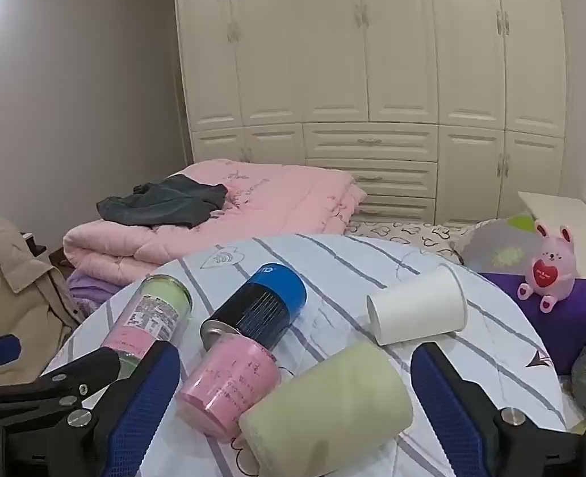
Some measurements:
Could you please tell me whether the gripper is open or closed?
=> The gripper is open.
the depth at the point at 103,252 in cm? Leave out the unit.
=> 108.2
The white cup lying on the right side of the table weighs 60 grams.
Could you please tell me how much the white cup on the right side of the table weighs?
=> The white cup weighs 60 grams.
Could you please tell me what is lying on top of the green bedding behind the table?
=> The bedding is pink; a dark cloth is on it.
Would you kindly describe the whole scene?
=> Several cups and cans lie on a round table with a striped cover, with parts of a gripper visible at the lower edges. Behind the table are pink bedding with a dark cloth on it and a wall of pale cabinets. A pink plush toy sits off to the right.
